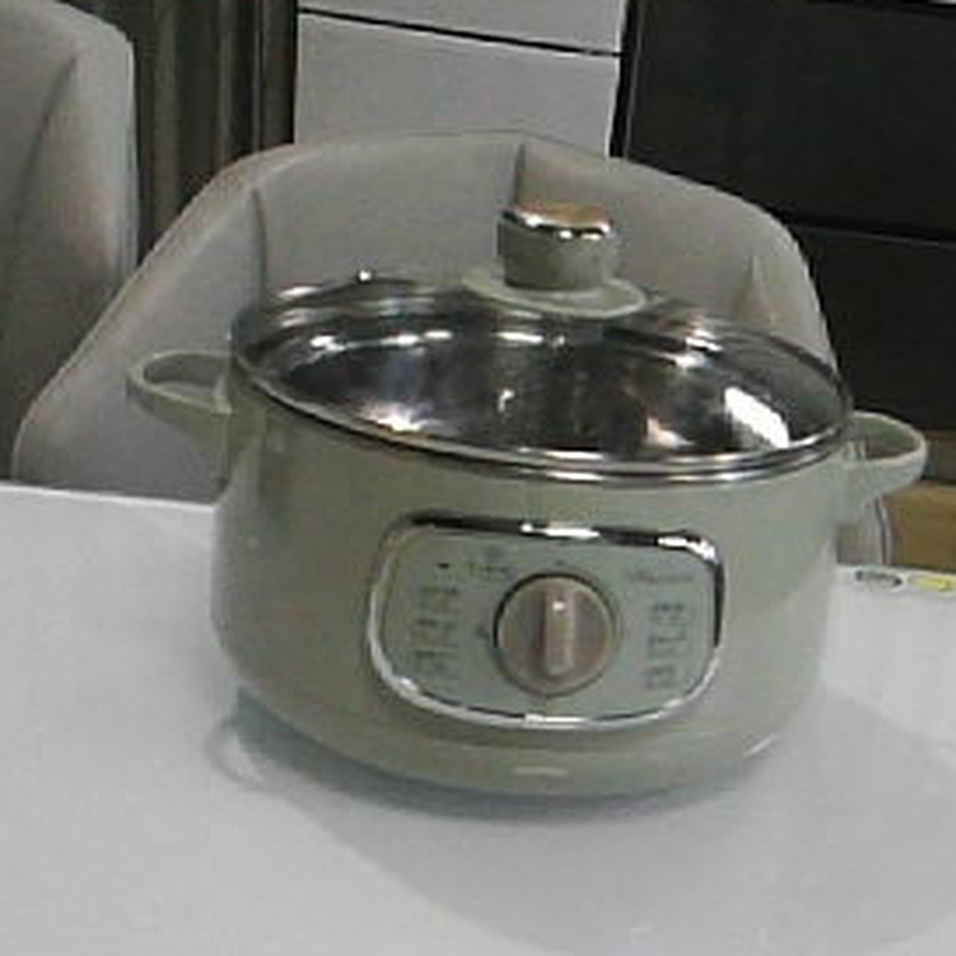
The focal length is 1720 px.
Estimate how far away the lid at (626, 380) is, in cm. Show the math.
Physical size ≈ 22.8 cm
Edges: (242, 371), (840, 386)
Size in pixels = sqrt((840 - 242)^2 + (386 - 371)^2) = 598 px
Distance from the camera = focal length * physical size / size in pixels = 1720 * 22.8 / 598 = 65.6 cm
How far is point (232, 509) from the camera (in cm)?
62.6
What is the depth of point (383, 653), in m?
0.586
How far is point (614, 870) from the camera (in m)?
0.610
